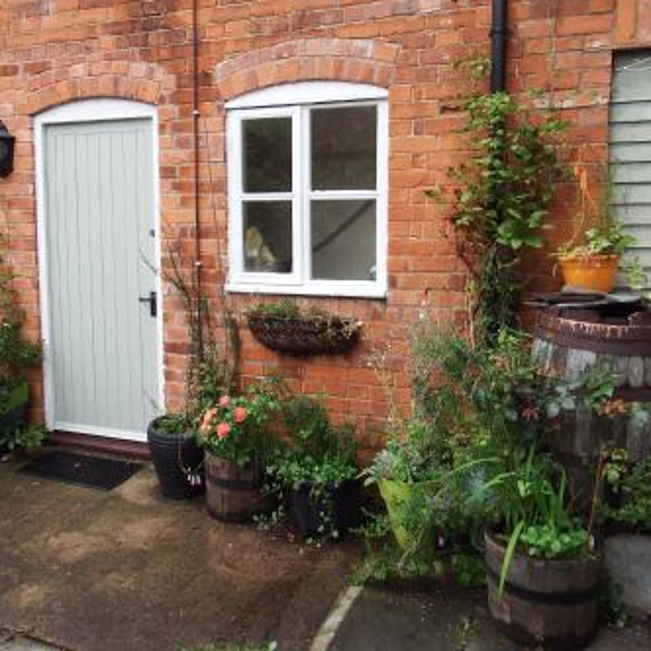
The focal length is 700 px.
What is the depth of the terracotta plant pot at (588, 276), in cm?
337.5
